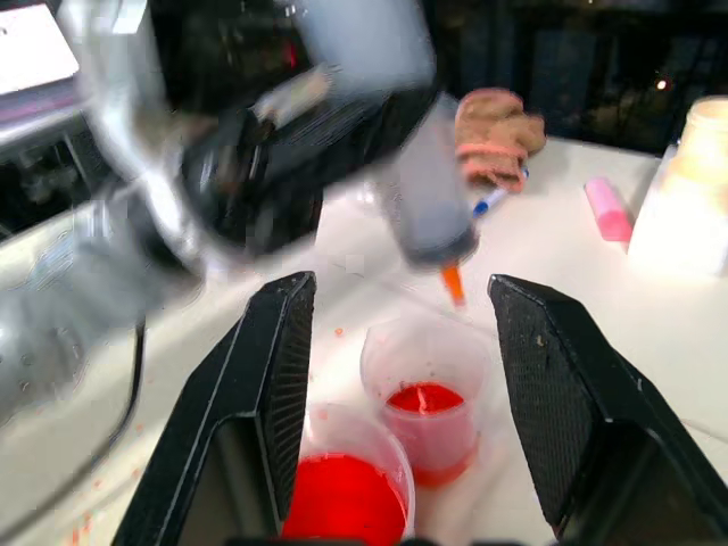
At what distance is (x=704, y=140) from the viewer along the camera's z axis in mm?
411

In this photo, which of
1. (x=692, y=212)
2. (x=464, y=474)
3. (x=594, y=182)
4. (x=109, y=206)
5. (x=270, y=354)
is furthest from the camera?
(x=594, y=182)

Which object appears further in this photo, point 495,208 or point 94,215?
point 495,208

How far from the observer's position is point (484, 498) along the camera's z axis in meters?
0.278

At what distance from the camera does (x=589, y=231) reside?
474 millimetres

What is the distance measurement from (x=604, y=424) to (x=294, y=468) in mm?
49

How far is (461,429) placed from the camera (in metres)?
0.266

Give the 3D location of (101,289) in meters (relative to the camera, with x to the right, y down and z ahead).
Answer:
(-0.104, 0.007, 0.181)

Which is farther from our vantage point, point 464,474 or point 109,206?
point 464,474

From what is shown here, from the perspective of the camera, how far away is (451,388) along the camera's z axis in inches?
12.92

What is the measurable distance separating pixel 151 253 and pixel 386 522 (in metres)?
0.169

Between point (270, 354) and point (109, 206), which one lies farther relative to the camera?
point (109, 206)

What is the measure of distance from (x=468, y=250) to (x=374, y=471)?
13.1 centimetres

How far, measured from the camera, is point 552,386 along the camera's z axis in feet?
0.231

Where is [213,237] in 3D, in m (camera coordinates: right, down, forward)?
(-0.049, -0.012, 0.152)

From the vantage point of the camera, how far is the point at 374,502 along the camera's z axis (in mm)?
231

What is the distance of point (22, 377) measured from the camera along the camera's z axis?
0.611 ft

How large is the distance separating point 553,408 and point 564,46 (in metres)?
1.093

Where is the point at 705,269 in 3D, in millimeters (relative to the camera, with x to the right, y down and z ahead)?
(315, -2, 404)

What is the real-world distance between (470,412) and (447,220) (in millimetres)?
138

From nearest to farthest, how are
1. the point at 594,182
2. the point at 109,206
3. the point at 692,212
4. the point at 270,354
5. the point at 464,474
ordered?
the point at 270,354
the point at 109,206
the point at 464,474
the point at 692,212
the point at 594,182

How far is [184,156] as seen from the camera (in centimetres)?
14.3

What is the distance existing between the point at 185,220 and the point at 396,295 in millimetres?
310
